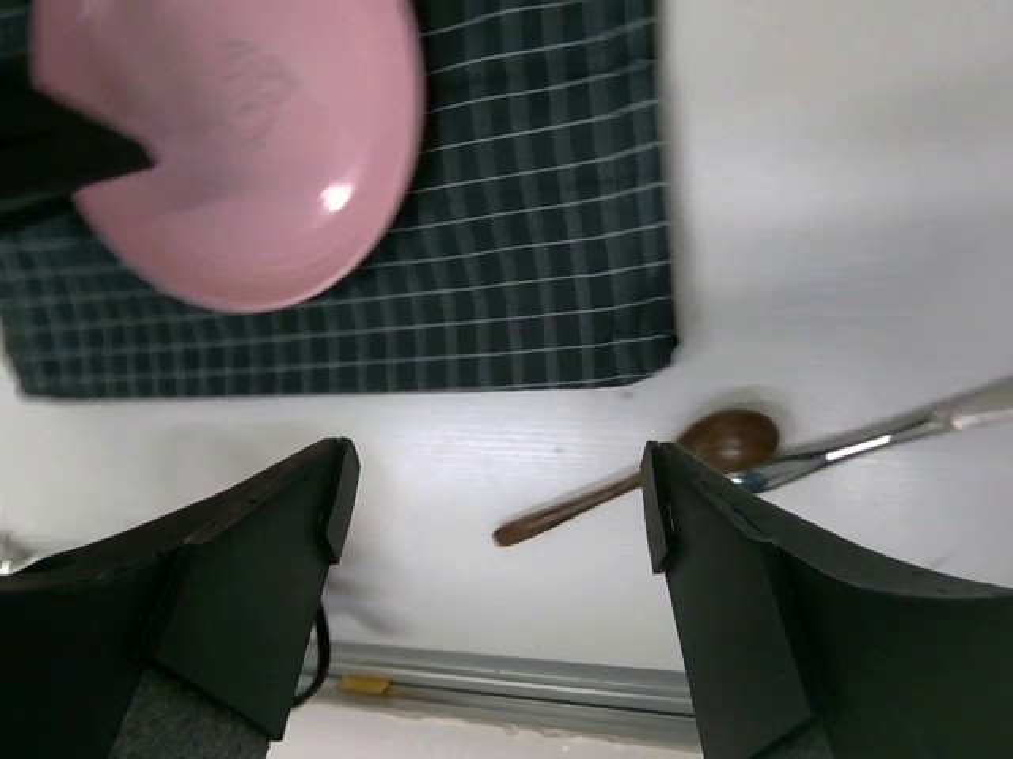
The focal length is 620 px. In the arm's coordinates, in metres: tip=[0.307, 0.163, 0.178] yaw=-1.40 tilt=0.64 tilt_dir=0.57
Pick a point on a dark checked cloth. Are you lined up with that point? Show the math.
Dark checked cloth: pixel (518, 272)
Spot straight below the gripper: (602, 326)
Gap right in the image ≈ -0.041 m
Gap up in the image ≈ 0.023 m
Image right, in the arm's axes = (cos(yaw), sin(yaw)) = (cos(-1.40), sin(-1.40)) = (0.170, -0.985)
Image up, in the arm's axes = (-sin(yaw), cos(yaw)) = (0.985, 0.170)
Move = gap right × image right + gap up × image up = -0.041 × (0.170, -0.985) + 0.023 × (0.985, 0.170) = (0.016, 0.044) m
Target = tip + move = (0.307, 0.163) + (0.016, 0.044) = (0.323, 0.207) m
Distance to move = √(0.016² + 0.044²) = 0.047 m
Lined up (within 0.02 m)? 0.047 ≥ 0.02, so no
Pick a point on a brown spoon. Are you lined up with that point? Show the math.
Brown spoon: pixel (733, 438)
Spot straight below the gripper: (602, 326)
Gap right in the image ≈ 0.063 m
Gap up in the image ≈ -0.048 m
Image right, in the arm's axes = (cos(yaw), sin(yaw)) = (cos(-1.40), sin(-1.40)) = (0.170, -0.985)
Image up, in the arm's axes = (-sin(yaw), cos(yaw)) = (0.985, 0.170)
Move = gap right × image right + gap up × image up = 0.063 × (0.170, -0.985) + (-0.048) × (0.985, 0.170) = (-0.037, -0.070) m
Target = tip + move = (0.307, 0.163) + (-0.037, -0.070) = (0.270, 0.093) m
Distance to move = √((-0.037)² + (-0.070)²) = 0.079 m
Lined up (within 0.02 m)? 0.079 ≥ 0.02, so no
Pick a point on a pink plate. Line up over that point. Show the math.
Pink plate: pixel (273, 109)
Spot straight below the gripper: (602, 326)
Gap right in the image ≈ -0.165 m
Gap up in the image ≈ 0.101 m
Image right, in the arm's axes = (cos(yaw), sin(yaw)) = (cos(-1.40), sin(-1.40)) = (0.170, -0.985)
Image up, in the arm's axes = (-sin(yaw), cos(yaw)) = (0.985, 0.170)
Move = gap right × image right + gap up × image up = -0.165 × (0.170, -0.985) + 0.101 × (0.985, 0.170) = (0.071, 0.180) m
Target = tip + move = (0.307, 0.163) + (0.071, 0.180) = (0.378, 0.343) m
Distance to move = √(0.071² + 0.180²) = 0.193 m
Lined up to begin with (within 0.02 m)? 0.193 ≥ 0.02, so no
